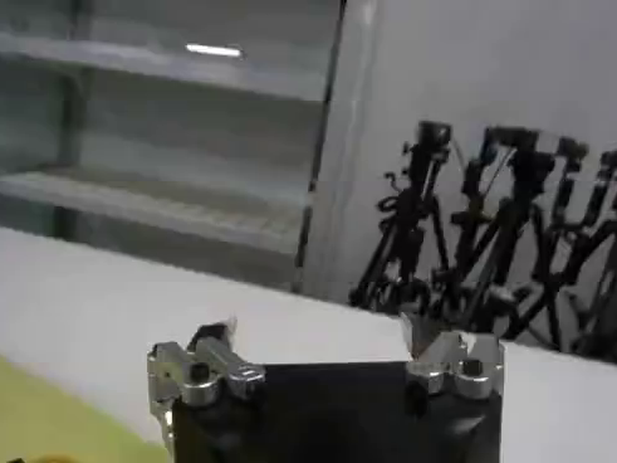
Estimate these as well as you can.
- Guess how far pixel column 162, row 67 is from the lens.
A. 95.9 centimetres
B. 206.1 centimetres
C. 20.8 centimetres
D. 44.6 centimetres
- A
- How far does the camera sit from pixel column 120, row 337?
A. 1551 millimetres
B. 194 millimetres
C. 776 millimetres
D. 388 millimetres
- D
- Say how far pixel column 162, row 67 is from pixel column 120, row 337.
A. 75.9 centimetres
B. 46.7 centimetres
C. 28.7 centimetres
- A
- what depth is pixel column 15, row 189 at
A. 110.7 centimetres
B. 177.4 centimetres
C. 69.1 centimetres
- A
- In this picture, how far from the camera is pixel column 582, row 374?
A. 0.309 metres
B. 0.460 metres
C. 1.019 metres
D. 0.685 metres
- B
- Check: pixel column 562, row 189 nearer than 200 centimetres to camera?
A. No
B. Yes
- B
